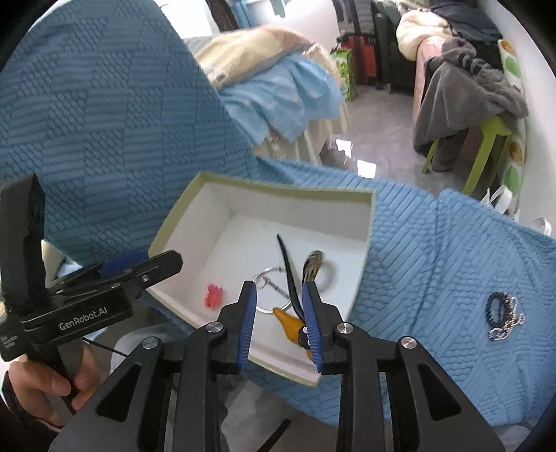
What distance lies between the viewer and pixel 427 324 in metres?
0.20

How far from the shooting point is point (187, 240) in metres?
0.30

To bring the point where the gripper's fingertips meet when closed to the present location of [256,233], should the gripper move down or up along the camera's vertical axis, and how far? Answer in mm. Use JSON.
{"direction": "up", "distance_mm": 34}

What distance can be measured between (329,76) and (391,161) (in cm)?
51.5

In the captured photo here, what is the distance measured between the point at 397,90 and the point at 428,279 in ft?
5.09

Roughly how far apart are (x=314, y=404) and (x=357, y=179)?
0.34 m

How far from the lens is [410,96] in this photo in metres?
1.07

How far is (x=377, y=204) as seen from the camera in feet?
0.99

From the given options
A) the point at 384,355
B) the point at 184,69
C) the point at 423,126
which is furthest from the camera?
the point at 423,126

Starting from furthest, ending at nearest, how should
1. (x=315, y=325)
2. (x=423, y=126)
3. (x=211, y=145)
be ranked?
(x=423, y=126) > (x=211, y=145) > (x=315, y=325)

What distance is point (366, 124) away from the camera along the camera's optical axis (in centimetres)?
102.6

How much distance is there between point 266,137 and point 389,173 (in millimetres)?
628

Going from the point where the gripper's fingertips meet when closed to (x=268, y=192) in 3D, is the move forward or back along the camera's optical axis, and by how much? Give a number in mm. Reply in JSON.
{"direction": "forward", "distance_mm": 124}

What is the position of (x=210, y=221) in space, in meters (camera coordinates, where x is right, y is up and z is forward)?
(-0.106, 0.016, 0.331)

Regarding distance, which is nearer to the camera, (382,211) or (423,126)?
(382,211)

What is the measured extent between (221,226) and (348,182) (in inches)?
9.02

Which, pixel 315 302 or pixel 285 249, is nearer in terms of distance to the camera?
pixel 315 302

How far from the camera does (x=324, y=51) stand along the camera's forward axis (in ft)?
1.83

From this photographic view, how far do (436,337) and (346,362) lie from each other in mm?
226

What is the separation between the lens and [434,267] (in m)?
0.22

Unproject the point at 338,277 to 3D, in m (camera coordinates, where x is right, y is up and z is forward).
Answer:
(0.081, -0.060, 0.265)

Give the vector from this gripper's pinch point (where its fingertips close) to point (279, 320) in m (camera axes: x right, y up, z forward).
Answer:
(0.003, -0.073, 0.119)

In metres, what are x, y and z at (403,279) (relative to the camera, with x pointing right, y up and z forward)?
(0.164, -0.062, 0.235)

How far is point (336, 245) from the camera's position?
0.941 ft

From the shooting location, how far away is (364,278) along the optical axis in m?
0.26

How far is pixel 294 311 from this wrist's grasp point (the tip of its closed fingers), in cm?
14.0

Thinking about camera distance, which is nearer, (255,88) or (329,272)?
(329,272)
